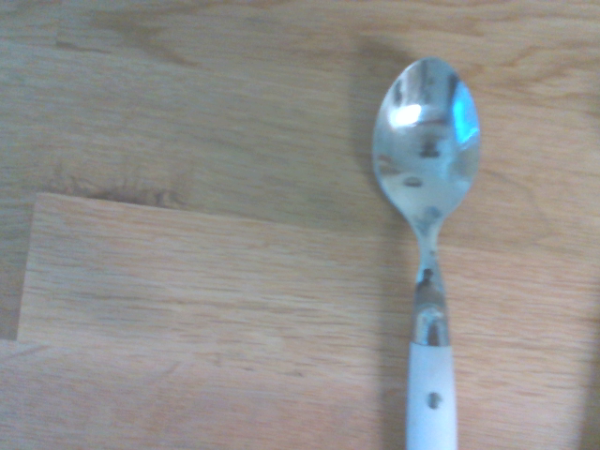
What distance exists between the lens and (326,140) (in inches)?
8.42

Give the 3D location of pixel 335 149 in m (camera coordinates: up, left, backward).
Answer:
(0.026, -0.013, -0.214)

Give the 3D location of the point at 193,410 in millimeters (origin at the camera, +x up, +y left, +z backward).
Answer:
(-69, 39, -208)

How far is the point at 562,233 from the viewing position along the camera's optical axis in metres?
0.214

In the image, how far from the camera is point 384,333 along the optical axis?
8.29 inches

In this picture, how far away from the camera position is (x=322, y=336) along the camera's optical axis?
210mm

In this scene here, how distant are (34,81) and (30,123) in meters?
0.016

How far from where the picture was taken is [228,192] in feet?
0.697

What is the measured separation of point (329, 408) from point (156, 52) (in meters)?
0.147

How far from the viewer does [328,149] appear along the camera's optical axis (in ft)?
0.701

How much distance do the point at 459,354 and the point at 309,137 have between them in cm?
9.8

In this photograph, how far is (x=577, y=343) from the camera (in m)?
0.212

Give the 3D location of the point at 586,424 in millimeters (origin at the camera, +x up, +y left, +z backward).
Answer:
(-76, -105, -211)

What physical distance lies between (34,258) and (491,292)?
0.169 m

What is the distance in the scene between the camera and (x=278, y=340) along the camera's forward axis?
0.210 meters

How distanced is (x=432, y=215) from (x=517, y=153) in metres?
0.042

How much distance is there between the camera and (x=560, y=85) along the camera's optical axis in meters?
0.216

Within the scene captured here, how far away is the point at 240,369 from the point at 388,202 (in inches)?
3.27
